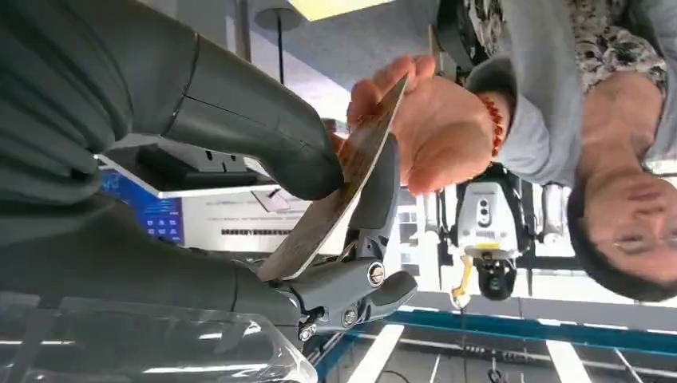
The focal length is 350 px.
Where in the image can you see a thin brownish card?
[335,199]

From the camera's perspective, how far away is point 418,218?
5.619m

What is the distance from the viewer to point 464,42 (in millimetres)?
909
